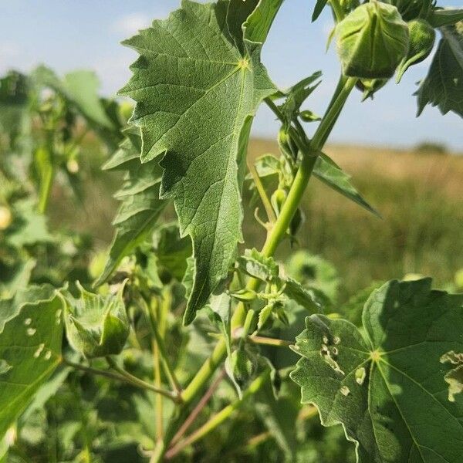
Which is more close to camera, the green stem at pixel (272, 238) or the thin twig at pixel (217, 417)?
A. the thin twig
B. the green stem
B
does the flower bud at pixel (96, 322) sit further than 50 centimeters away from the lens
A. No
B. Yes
A
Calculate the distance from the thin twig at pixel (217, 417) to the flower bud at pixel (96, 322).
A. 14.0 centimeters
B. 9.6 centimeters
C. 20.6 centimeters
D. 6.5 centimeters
D
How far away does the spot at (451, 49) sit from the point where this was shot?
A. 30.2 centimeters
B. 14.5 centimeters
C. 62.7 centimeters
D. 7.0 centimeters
A
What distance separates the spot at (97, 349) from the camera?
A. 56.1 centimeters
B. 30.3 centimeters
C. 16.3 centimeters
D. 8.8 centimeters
B
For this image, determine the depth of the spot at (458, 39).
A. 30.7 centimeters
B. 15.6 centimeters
A
